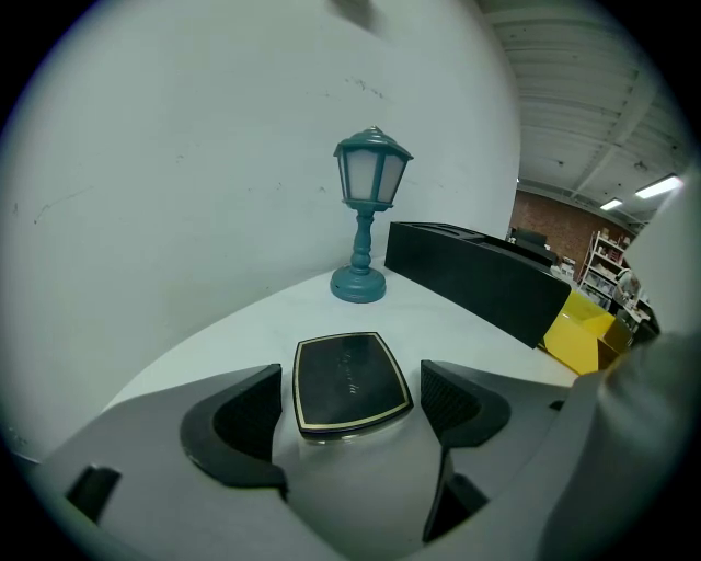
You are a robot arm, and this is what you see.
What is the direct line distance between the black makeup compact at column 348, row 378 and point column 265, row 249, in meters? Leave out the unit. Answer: 0.199
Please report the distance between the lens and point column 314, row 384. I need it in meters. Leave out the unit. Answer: 0.089
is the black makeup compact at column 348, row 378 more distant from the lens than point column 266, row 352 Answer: No
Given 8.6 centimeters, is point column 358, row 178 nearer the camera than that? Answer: No
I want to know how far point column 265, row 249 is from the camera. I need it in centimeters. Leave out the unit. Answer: 21.3
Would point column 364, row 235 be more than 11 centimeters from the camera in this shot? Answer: Yes
